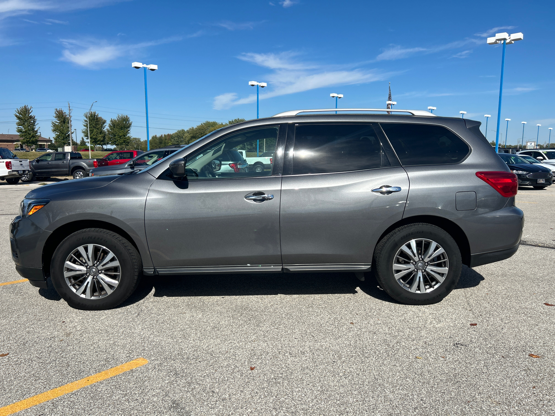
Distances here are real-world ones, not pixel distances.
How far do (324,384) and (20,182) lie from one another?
26024 mm

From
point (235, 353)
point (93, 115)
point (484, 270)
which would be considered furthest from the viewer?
point (93, 115)

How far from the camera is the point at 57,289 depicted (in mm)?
3963

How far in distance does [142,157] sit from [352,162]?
13.0 meters

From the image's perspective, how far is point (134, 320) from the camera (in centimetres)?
376

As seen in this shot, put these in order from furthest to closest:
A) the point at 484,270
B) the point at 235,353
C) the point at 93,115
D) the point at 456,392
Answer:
the point at 93,115, the point at 484,270, the point at 235,353, the point at 456,392

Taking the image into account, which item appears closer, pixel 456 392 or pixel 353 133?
pixel 456 392

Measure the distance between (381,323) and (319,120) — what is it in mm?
2045

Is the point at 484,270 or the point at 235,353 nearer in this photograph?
the point at 235,353

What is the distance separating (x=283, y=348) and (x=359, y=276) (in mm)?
1339

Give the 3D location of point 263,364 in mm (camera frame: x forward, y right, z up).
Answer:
(2951, -104, -1136)

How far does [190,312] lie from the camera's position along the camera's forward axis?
12.9 ft

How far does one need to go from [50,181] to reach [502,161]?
80.9 ft

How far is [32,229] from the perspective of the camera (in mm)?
3889

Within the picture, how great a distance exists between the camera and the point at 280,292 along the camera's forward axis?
4.49m

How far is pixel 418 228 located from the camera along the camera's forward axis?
3.92 metres

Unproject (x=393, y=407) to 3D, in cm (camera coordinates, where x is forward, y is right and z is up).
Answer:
(245, 69, -120)

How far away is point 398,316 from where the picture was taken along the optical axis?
380cm

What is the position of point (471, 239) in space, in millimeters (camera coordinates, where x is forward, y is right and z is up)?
(3965, 1890, -305)

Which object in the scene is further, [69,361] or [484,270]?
[484,270]

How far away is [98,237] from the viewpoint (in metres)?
3.87

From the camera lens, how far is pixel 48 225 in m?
3.86

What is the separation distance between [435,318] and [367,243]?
905mm
